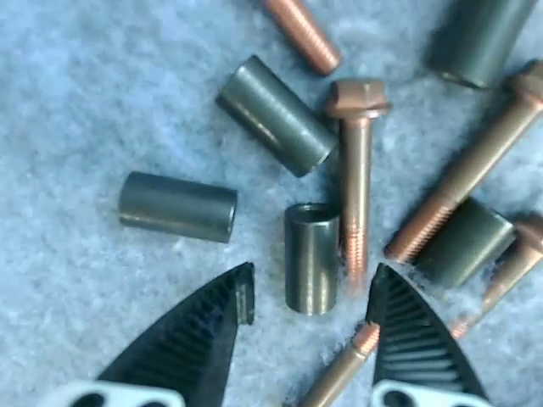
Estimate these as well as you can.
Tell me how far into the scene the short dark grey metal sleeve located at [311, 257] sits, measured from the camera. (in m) 0.121 m
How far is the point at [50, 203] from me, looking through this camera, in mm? 129 mm
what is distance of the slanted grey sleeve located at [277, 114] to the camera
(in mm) 106 mm
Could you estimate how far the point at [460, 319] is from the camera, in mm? 140 mm
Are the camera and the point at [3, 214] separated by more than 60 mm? yes
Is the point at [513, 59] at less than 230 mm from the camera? yes
